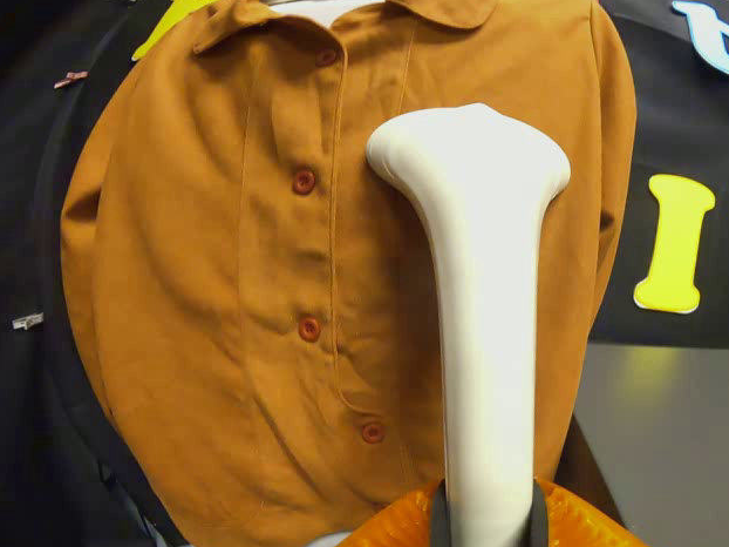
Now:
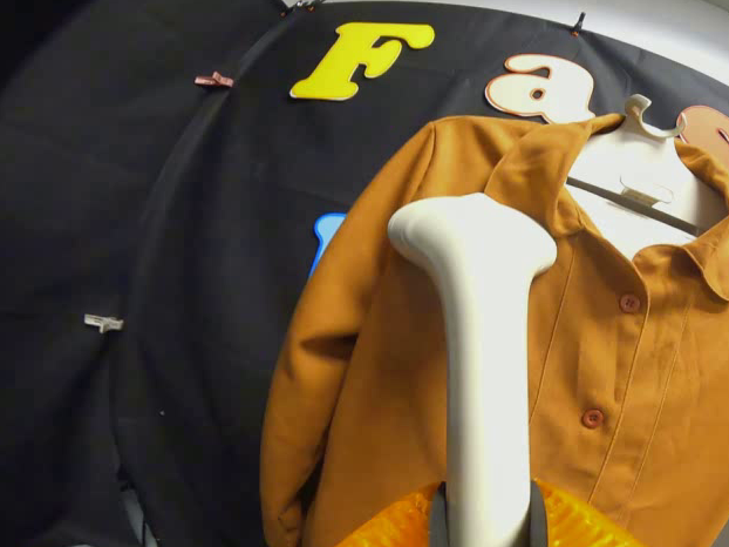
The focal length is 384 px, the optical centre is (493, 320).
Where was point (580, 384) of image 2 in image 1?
[280, 154]
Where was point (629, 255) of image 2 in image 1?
[327, 23]
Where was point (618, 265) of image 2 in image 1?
[302, 32]
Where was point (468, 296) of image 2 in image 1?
moved
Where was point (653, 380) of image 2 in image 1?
[371, 127]
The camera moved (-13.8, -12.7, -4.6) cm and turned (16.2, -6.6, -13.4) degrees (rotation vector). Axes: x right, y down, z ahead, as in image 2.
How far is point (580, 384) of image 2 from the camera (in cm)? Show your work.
Match in image 1: (280, 154)
Lens distortion: too large to triangulate
Depth ≈ 26.0 cm
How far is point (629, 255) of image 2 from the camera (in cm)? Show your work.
Match in image 1: (327, 23)
Lens distortion: too large to triangulate
Depth ≈ 26.5 cm
